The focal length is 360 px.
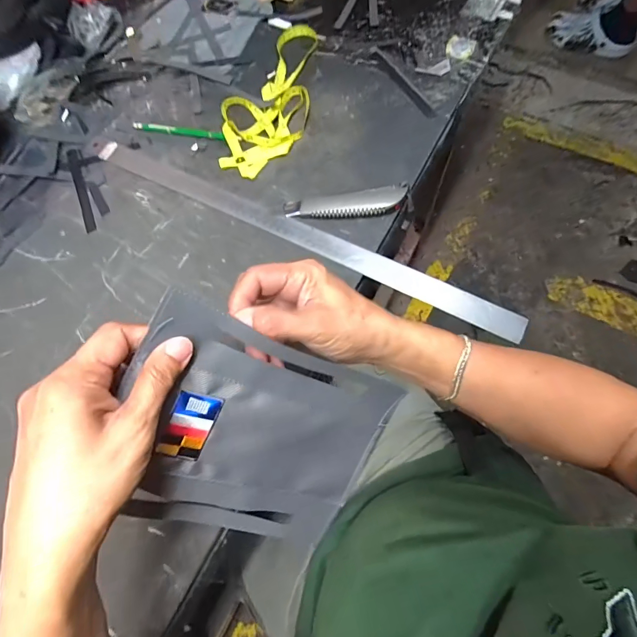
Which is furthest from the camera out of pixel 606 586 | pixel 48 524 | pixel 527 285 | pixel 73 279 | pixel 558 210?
pixel 558 210

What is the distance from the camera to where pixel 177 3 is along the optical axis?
1.960ft

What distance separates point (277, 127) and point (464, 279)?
104.3 cm

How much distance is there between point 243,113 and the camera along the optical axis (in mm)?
509

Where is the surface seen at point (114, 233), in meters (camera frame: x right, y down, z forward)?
(-0.264, -0.110, 0.465)

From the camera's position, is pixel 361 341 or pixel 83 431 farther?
pixel 361 341

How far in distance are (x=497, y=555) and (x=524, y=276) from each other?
4.081 ft

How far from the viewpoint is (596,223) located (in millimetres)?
1449

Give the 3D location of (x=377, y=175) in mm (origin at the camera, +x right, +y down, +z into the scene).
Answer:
(75, -180, 452)

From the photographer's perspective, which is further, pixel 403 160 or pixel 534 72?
pixel 534 72

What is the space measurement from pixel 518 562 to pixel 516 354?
0.160 metres

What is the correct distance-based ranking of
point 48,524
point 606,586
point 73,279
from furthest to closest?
point 73,279
point 606,586
point 48,524

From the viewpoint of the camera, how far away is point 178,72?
54.4 centimetres

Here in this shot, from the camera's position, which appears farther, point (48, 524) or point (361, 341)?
point (361, 341)

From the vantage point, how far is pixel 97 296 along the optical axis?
0.437 meters

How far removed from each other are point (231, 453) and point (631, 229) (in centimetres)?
177.7

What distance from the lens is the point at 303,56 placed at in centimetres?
53.2

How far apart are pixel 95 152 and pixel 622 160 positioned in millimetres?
1992

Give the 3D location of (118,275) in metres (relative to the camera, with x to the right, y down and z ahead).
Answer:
(-0.247, -0.054, 0.443)

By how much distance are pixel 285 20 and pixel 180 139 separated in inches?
11.16

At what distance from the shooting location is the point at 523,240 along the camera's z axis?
1422 millimetres

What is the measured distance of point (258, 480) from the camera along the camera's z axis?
299 mm

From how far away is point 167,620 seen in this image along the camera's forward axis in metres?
0.321
